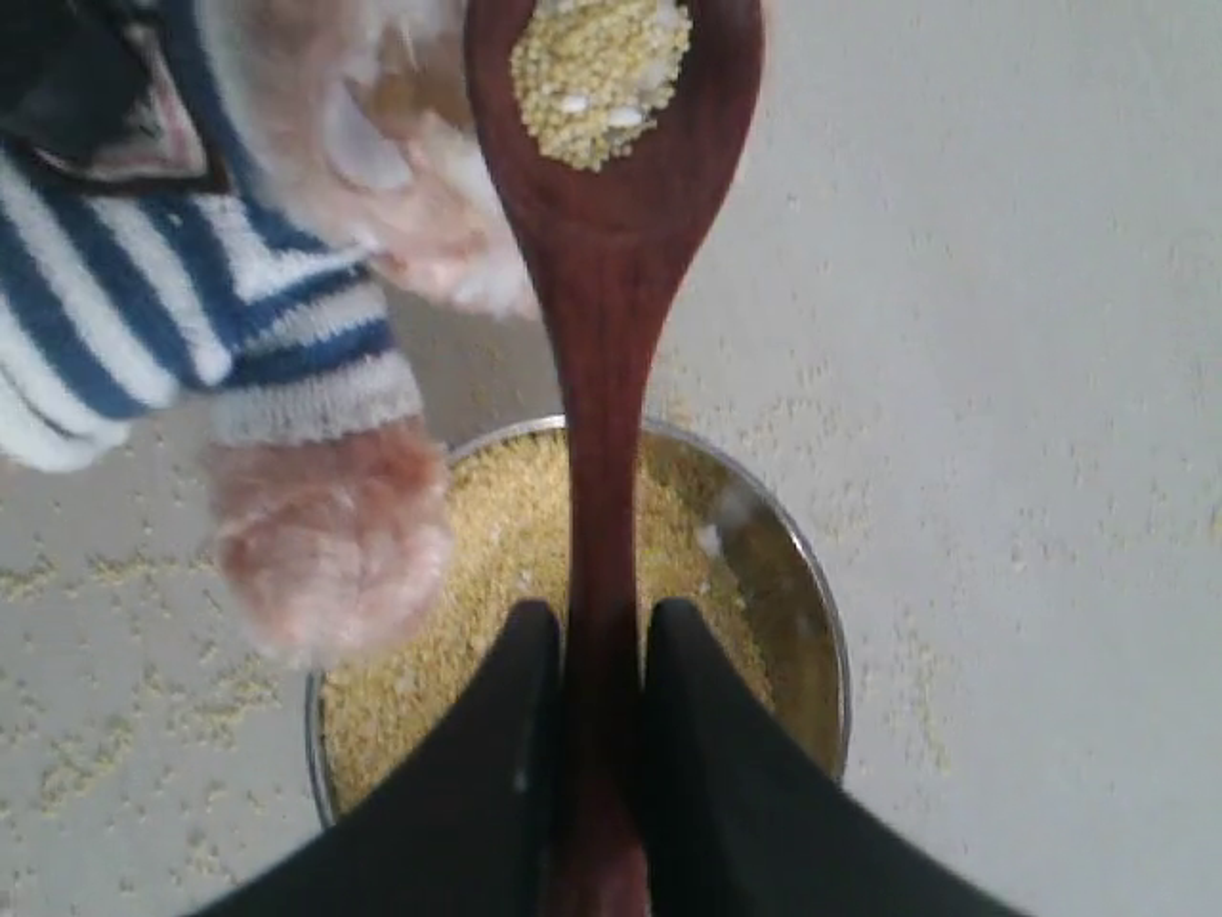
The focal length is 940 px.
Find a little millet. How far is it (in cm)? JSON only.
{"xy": [596, 54], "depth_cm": 11.1}
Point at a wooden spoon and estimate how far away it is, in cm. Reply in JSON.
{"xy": [608, 268], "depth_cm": 10.9}
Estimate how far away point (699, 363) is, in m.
0.321
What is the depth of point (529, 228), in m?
0.110
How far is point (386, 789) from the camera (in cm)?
7.5
